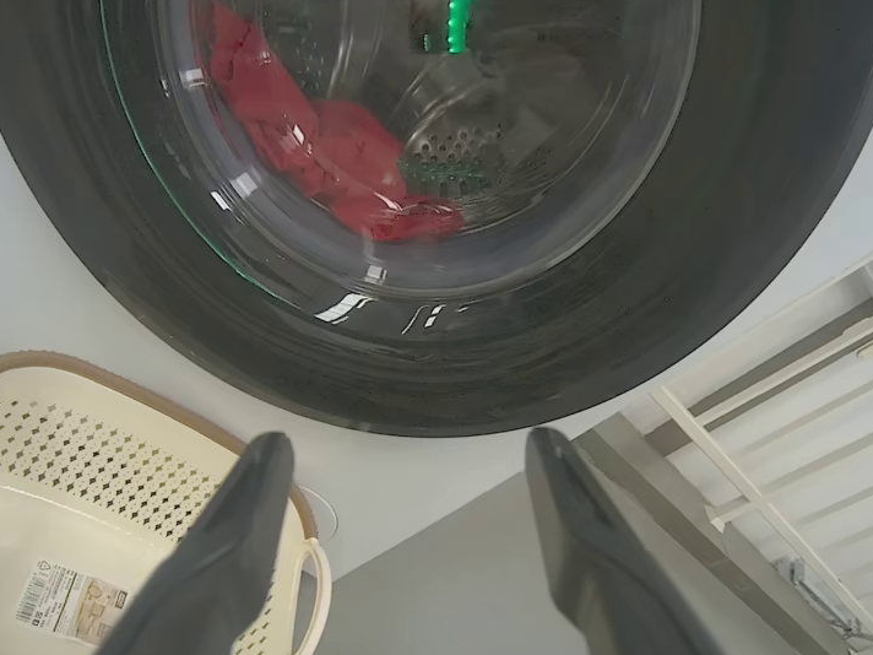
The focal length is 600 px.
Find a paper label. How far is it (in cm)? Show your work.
Location: (72, 605)
Endpoints: (60, 636), (83, 574)
Size in pixels = sqrt((83 - 60)^2 + (636 - 574)^2) = 66 px
Actual size: about 5.3 cm
Distance from the camera = focal length * actual size / size in pixels = 600 * 5.3 / 66 = 48.2 cm
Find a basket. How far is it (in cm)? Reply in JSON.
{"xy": [50, 476], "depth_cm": 54.2}
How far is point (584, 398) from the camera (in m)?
0.435
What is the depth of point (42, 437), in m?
0.518
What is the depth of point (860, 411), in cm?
155.2
